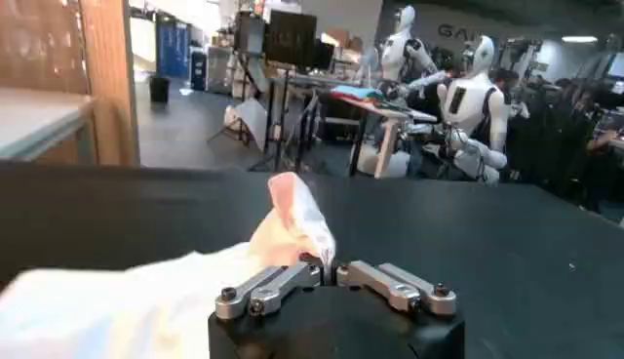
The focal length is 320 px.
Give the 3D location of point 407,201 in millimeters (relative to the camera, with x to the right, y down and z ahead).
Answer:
(177, 39, 583)

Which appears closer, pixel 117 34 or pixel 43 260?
pixel 43 260

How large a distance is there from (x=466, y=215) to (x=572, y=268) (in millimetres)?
162

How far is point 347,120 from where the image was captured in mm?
4338

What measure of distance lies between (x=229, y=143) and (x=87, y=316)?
11.155ft

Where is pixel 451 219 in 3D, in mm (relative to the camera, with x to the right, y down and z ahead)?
(241, 67, 544)

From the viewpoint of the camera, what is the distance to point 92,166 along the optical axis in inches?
21.30

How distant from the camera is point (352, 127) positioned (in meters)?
4.421

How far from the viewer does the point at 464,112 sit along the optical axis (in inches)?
78.83

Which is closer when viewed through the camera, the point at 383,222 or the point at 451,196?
the point at 383,222

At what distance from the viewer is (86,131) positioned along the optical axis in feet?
3.339

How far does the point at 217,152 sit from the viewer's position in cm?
327.0

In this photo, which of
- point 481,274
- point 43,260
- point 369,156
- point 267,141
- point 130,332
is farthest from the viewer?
point 267,141

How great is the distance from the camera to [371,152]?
3072 mm

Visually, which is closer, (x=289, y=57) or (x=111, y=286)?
(x=111, y=286)

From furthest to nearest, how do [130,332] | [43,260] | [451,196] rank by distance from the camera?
1. [451,196]
2. [43,260]
3. [130,332]

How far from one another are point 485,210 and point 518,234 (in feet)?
0.270

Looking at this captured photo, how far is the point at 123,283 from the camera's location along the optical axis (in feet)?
0.984

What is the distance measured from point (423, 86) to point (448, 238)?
249.7 cm

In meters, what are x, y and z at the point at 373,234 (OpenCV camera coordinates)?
(0.092, 0.079, 0.461)

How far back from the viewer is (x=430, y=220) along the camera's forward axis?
0.525 meters

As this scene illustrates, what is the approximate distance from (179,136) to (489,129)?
2.970 meters

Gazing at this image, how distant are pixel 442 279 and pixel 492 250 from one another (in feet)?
0.446
